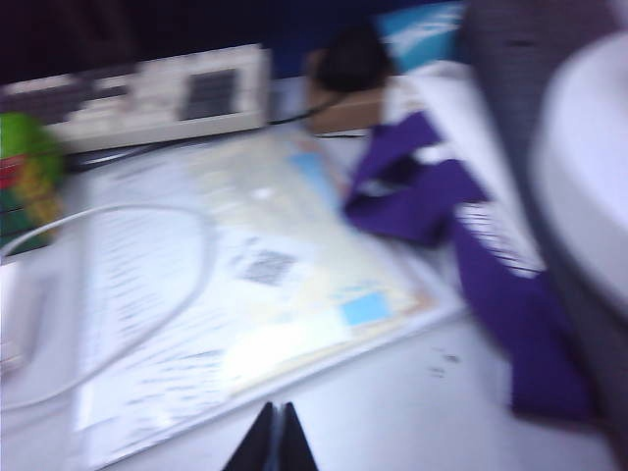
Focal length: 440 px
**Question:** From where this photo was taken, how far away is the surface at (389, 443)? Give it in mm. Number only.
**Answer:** 206

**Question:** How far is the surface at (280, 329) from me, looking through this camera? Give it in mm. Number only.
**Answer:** 253

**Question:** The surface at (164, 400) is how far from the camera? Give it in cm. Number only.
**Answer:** 23.0

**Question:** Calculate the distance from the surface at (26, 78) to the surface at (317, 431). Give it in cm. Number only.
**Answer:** 57.6

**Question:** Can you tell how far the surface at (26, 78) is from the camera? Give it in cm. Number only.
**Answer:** 55.7

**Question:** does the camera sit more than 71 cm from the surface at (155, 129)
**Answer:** no

